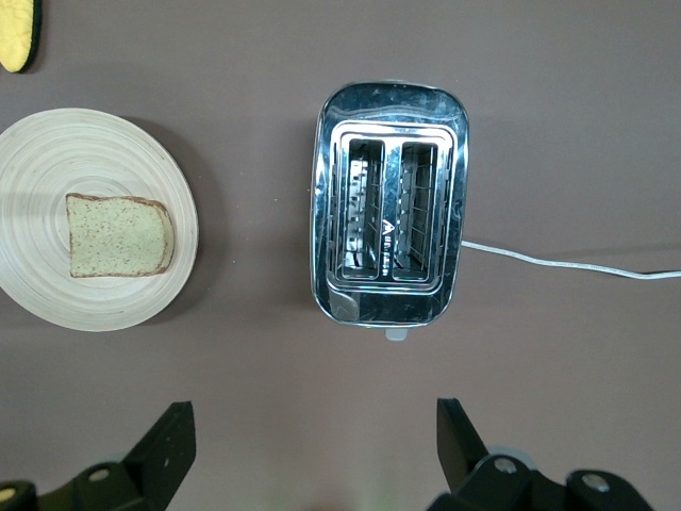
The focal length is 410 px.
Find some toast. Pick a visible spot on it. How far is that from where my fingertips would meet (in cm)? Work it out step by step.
Where the fingertips would meet: pixel (315, 407), depth ≈ 16.4 cm
Toast: pixel (116, 234), depth ≈ 56.2 cm
Ahead = object depth - fingertip depth = 56.2 - 16.4 = 39.8 cm
Right of the fingertips ≈ -30.0 cm
Down from the fingertips ≈ -9.1 cm
Total distance = √(ahead² + right² + down²) = √(39.8² + (-30.0)² + (-9.1)²) = 50.7 cm
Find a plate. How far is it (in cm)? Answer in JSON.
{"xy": [43, 160], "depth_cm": 54.8}
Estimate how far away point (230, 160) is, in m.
0.577
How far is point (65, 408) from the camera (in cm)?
64.0
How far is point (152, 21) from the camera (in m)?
0.542
